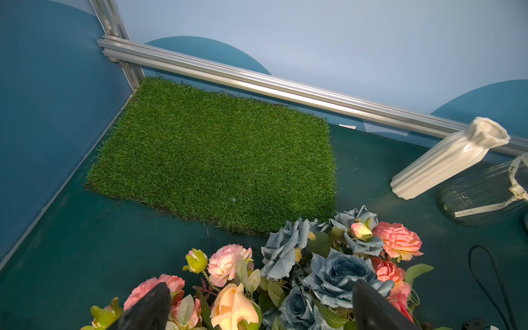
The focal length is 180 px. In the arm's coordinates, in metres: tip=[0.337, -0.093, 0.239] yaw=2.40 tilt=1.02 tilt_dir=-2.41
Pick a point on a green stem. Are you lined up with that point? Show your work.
Green stem: at (204, 273)
Where the gripper would land if it went straight down: (242, 292)
Offset right in the picture ≈ -0.051 m
Offset up in the picture ≈ 0.023 m
Picture right, in the arm's axes = (cos(yaw), sin(yaw)) = (cos(2.40), sin(2.40)) = (-0.737, 0.675)
Picture up, in the arm's axes = (-sin(yaw), cos(yaw)) = (-0.675, -0.737)
Move = offset right * picture right + offset up * picture up = -0.051 * (-0.737, 0.675) + 0.023 * (-0.675, -0.737) = (0.022, -0.051) m
Goal = tip + move = (0.337, -0.093) + (0.022, -0.051) = (0.359, -0.144) m
Distance to move = sqrt(0.022^2 + (-0.051)^2) = 0.056 m
Lined up (within 0.02 m)? 0.056 >= 0.02, so no
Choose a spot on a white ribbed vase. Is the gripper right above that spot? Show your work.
White ribbed vase: at (461, 150)
Where the gripper would land if it went straight down: (242, 292)
Offset right in the picture ≈ 0.338 m
Offset up in the picture ≈ 0.182 m
Picture right, in the arm's axes = (cos(yaw), sin(yaw)) = (cos(2.40), sin(2.40)) = (-0.737, 0.675)
Picture up, in the arm's axes = (-sin(yaw), cos(yaw)) = (-0.675, -0.737)
Move = offset right * picture right + offset up * picture up = 0.338 * (-0.737, 0.675) + 0.182 * (-0.675, -0.737) = (-0.372, 0.094) m
Goal = tip + move = (0.337, -0.093) + (-0.372, 0.094) = (-0.035, 0.001) m
Distance to move = sqrt((-0.372)^2 + 0.094^2) = 0.384 m
Lined up (within 0.02 m)? 0.384 >= 0.02, so no
